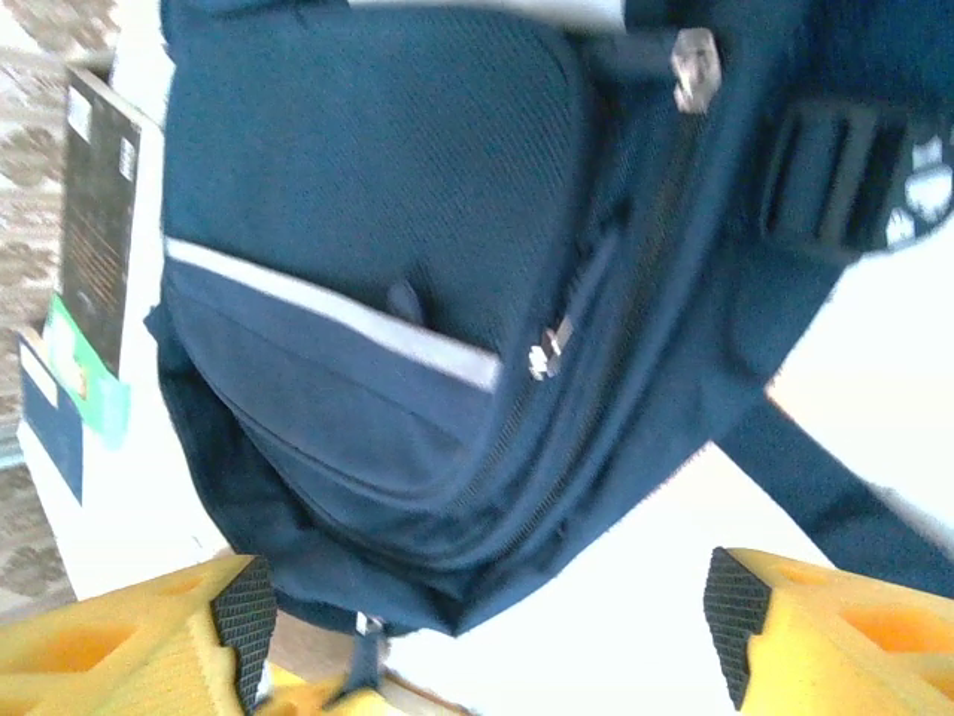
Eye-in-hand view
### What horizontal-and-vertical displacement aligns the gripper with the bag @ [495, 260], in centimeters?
0.4 centimeters right, 2.5 centimeters up

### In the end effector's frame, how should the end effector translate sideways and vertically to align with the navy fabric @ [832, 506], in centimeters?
10.6 centimeters right, 4.3 centimeters down

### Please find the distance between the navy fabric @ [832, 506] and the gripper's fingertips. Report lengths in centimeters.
13.4 centimeters

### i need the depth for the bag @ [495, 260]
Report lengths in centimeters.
17.1 centimeters

